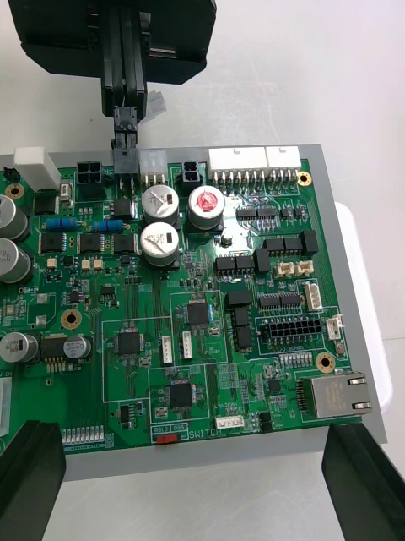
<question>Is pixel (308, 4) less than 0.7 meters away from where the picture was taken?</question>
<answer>Yes.</answer>
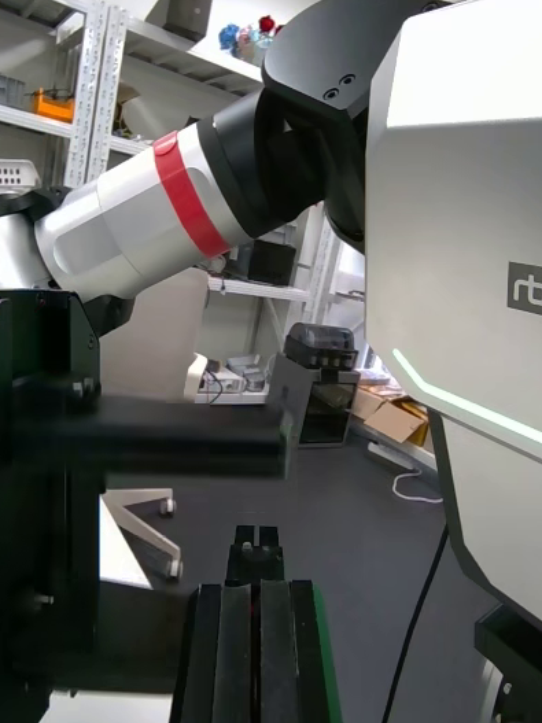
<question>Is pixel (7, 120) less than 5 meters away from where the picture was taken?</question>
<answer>Yes.</answer>
